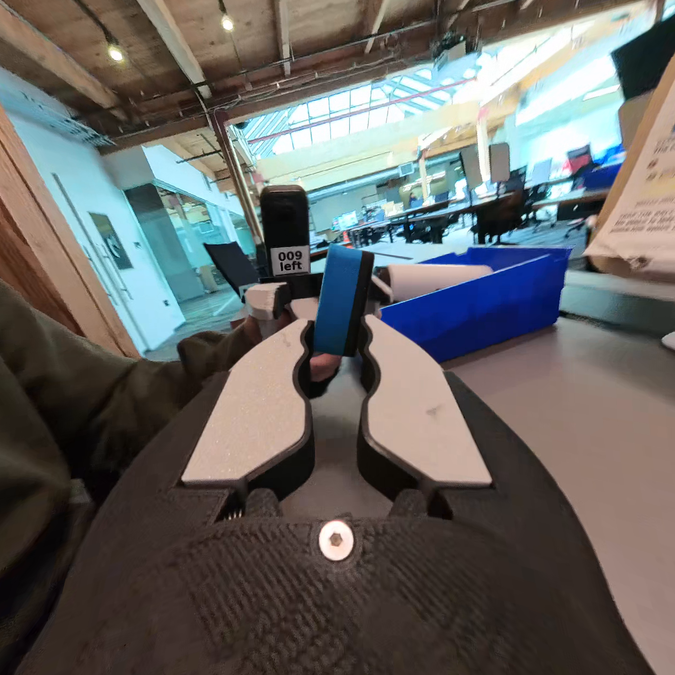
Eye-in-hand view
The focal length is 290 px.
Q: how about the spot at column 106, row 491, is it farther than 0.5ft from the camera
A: yes
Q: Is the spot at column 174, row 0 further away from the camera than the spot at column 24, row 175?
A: yes
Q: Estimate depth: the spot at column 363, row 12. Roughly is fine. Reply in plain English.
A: I'd estimate 13ft.
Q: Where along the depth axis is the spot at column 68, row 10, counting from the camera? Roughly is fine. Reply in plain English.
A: Around 9ft.
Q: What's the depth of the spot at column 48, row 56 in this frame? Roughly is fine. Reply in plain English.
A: About 10ft from the camera.
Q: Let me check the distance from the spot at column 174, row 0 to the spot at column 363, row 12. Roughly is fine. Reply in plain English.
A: Estimated: 8ft.
